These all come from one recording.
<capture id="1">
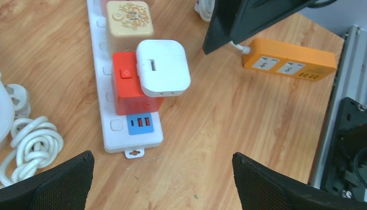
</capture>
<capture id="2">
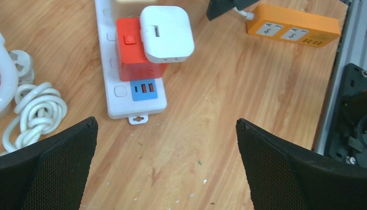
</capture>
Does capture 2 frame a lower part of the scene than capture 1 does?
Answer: yes
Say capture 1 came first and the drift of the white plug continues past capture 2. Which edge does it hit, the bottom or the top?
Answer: the top
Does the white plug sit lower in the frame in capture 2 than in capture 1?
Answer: no
